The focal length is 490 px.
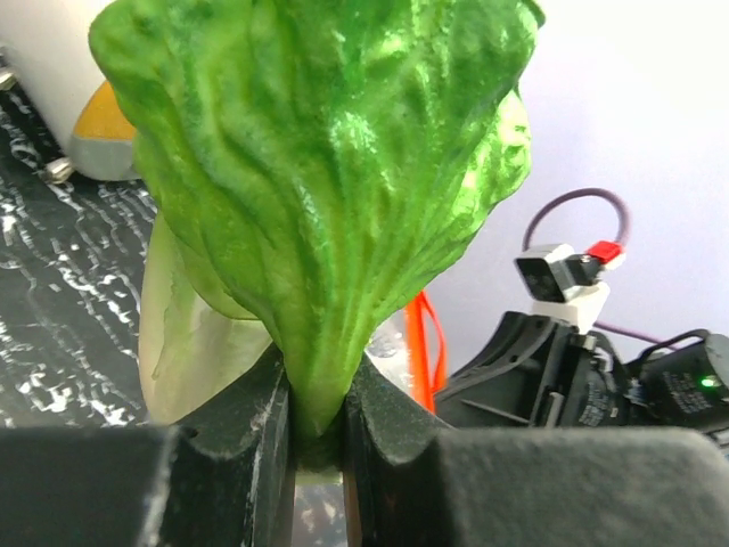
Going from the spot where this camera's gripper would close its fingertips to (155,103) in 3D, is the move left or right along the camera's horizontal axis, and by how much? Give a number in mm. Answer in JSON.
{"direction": "left", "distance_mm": 22}

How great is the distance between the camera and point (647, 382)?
0.374 metres

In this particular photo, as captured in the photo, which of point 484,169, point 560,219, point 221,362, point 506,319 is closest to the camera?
point 484,169

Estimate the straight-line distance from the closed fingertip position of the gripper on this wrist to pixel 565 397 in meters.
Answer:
0.262

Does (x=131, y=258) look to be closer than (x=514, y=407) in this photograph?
No

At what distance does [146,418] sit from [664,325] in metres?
0.742

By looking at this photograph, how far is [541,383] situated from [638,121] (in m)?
0.523

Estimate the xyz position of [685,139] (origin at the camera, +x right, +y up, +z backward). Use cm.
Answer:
(43.1, 18.1, -69.8)

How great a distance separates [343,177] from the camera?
8.1 cm

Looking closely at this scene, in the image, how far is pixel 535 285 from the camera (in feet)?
1.307

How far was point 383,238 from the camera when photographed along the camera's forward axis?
0.089 metres

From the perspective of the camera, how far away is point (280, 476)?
83 mm

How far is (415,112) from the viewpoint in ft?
0.271

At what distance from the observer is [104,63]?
0.270ft

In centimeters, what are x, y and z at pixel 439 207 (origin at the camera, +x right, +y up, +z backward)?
(1.4, 1.2, -9.5)

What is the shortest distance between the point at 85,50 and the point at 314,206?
0.450 meters

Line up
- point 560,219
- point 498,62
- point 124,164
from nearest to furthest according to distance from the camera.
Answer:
point 498,62 < point 124,164 < point 560,219

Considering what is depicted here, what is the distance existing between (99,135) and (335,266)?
47.7 cm

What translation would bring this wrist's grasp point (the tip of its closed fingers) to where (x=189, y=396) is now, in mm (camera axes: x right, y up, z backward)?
(-43, -20, -9)

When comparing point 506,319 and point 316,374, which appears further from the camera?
point 506,319

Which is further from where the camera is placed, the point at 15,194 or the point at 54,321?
the point at 15,194

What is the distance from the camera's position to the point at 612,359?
38.2cm

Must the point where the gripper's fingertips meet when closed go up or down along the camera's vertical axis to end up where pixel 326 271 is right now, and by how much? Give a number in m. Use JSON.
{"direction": "up", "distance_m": 0.020}

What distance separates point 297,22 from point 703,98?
77.6 cm

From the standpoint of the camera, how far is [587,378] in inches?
13.98

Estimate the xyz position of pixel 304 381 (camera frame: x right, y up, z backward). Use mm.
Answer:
(-12, -22, -98)
